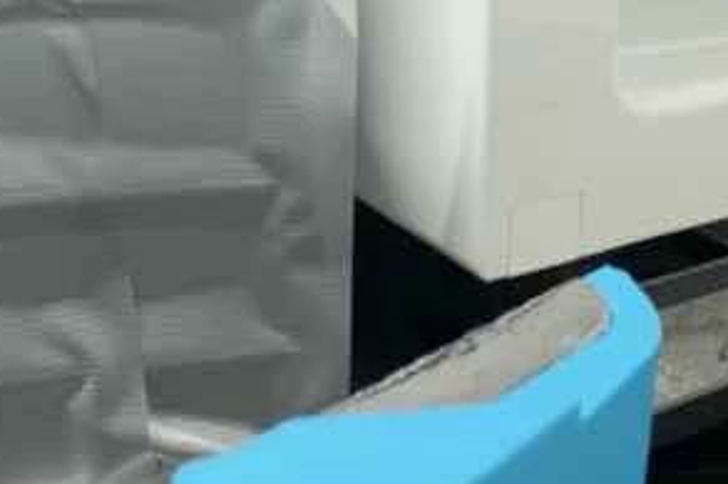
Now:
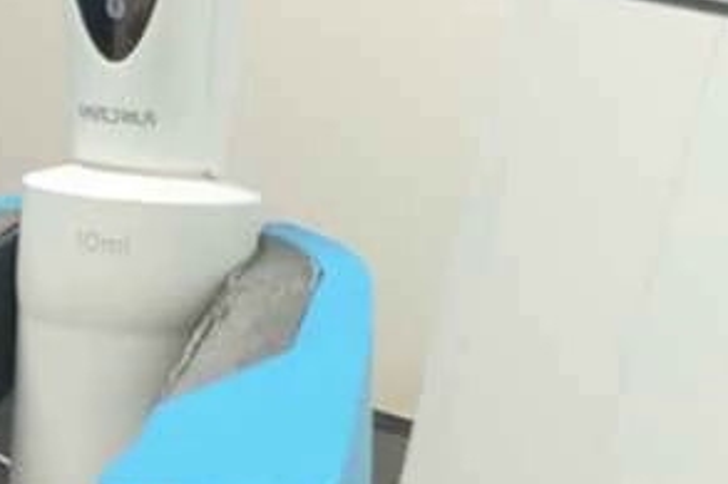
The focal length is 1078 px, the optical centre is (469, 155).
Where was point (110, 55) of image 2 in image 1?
out of view
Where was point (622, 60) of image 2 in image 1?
out of view
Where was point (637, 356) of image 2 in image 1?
out of view
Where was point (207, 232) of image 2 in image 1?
out of view
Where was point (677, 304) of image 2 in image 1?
out of view
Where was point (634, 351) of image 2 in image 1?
out of view
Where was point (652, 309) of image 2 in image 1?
out of view
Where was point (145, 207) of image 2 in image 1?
out of view
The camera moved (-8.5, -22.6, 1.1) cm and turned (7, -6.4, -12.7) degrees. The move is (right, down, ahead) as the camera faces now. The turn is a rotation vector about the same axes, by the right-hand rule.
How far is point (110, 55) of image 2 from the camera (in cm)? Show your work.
Same point in image 1: out of view, so can't triangulate
Depth ≈ 11.9 cm
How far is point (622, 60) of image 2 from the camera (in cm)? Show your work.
Same point in image 1: out of view, so can't triangulate
Depth ≈ 37.0 cm
